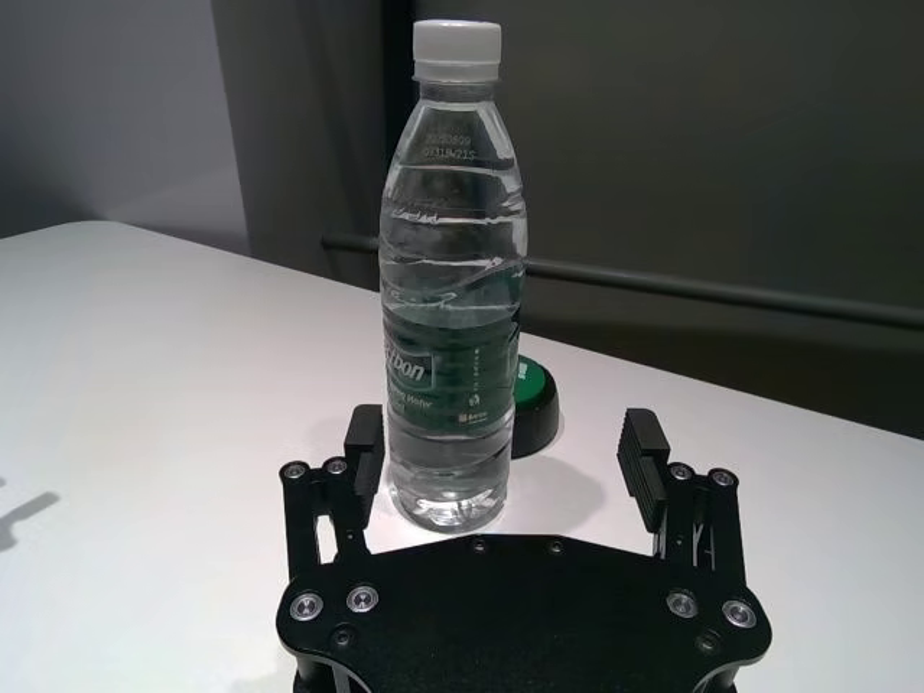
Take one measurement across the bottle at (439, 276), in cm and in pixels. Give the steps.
Actual size: about 5.8 cm
Endpoints: (381, 276), (523, 276)
Size in the image = 523 - 381 = 142 px
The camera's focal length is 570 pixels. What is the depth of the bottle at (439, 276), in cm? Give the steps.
Depth = focal length * actual size / size in the image = 570 * 5.8 / 142 = 23.3 cm
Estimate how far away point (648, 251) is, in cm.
84.7
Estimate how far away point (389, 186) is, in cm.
22.0
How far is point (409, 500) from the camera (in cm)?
28.3
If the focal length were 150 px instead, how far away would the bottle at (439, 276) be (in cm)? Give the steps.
Depth = focal length * actual size / size in the image = 150 * 5.8 / 142 = 6.1 cm
